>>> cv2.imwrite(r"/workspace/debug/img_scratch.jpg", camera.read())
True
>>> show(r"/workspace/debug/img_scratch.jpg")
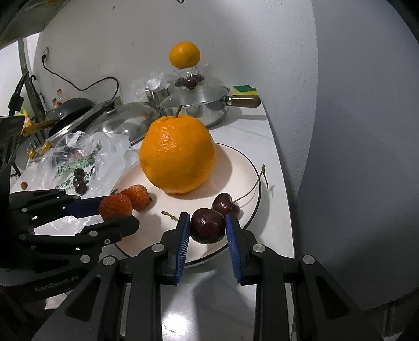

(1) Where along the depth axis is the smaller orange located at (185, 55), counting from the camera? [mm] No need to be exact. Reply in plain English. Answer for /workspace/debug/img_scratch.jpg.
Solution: The smaller orange located at (185, 55) lies at roughly 386mm from the camera.
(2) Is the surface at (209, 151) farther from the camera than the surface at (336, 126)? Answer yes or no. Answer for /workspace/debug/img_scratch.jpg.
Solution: No.
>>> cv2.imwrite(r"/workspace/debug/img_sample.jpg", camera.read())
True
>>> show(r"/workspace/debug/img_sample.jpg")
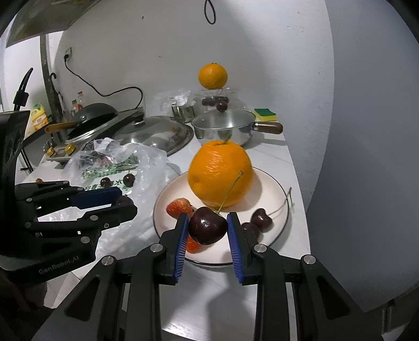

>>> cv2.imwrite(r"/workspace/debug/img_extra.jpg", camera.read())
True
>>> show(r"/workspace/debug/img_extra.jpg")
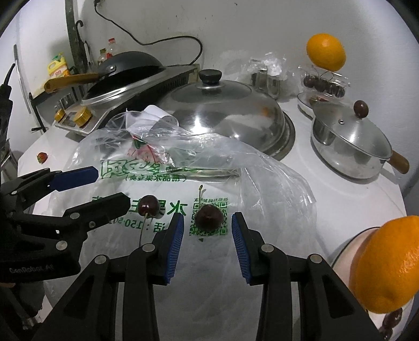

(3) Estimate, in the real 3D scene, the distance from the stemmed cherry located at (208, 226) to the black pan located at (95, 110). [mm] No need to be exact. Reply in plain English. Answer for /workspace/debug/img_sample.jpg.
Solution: The estimated distance from the black pan located at (95, 110) to the stemmed cherry located at (208, 226) is 761mm.
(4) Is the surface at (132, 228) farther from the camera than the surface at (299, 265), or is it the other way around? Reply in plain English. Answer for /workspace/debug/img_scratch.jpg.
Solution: Of the surface at (132, 228) and the surface at (299, 265), the more distant from the viewpoint is the surface at (132, 228).
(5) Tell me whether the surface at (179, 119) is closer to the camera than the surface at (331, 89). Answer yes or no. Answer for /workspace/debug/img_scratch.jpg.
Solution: Yes.
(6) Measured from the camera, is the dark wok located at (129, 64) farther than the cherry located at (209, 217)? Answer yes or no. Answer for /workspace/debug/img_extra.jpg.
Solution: Yes.
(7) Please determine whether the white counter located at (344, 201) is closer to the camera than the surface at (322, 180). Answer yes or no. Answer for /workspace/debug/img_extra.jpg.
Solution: Yes.
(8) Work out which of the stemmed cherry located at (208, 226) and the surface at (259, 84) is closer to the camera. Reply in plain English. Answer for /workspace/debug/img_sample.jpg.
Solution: Of the stemmed cherry located at (208, 226) and the surface at (259, 84), the shallower in depth is the stemmed cherry located at (208, 226).
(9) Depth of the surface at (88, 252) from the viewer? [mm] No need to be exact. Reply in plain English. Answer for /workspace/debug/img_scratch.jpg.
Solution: The depth of the surface at (88, 252) is 78mm.
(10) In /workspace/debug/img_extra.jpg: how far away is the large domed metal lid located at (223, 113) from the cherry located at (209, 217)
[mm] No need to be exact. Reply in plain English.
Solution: The distance separating the cherry located at (209, 217) and the large domed metal lid located at (223, 113) is roughly 155mm.
